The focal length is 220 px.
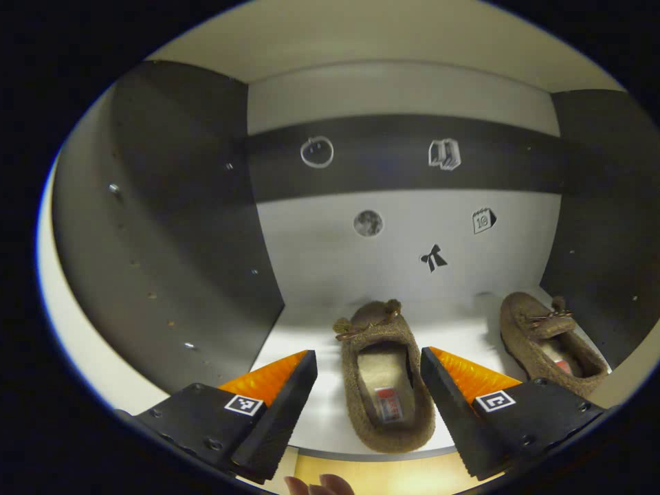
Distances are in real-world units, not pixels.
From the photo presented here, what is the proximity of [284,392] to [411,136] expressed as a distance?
0.301m

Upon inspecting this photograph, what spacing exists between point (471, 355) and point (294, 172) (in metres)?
0.354

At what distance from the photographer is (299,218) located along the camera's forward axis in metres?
0.295

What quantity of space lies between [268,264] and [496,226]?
351 millimetres

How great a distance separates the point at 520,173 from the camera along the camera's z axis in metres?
0.211

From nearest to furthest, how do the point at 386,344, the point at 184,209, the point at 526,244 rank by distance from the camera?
the point at 184,209, the point at 386,344, the point at 526,244

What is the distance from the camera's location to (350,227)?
29.0 centimetres

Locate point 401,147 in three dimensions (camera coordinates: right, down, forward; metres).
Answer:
(0.084, -0.141, 0.234)

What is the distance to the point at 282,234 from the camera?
0.309 meters

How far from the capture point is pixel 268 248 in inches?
12.77

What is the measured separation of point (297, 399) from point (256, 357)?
0.660 ft

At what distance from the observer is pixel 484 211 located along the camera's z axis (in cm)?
24.8

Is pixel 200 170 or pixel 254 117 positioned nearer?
pixel 200 170

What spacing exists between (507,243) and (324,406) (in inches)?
14.26

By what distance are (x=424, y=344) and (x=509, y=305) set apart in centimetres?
13.1

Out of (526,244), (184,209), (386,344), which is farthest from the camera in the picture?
(526,244)

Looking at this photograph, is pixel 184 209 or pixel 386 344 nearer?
pixel 184 209

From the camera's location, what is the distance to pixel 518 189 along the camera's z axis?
22.2 centimetres

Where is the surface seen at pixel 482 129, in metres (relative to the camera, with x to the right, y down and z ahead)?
(0.193, -0.183, 0.199)

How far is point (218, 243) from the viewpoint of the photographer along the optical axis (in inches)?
8.68

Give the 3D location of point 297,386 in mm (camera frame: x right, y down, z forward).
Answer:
(-22, 86, 98)

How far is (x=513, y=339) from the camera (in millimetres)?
169

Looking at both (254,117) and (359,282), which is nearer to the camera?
(254,117)
